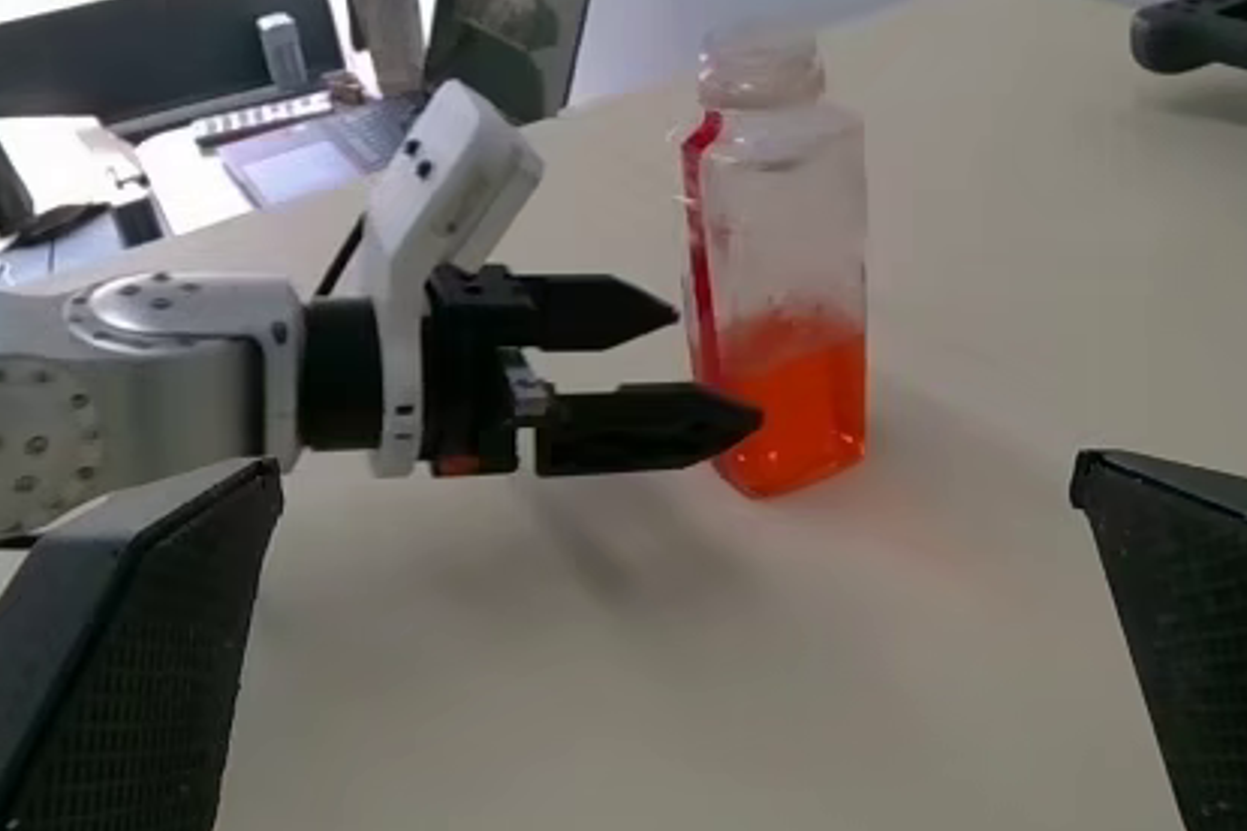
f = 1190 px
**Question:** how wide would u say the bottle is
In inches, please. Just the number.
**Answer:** 2.4

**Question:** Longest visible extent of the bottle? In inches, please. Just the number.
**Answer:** 6.3

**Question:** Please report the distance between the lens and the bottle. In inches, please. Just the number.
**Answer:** 14.8

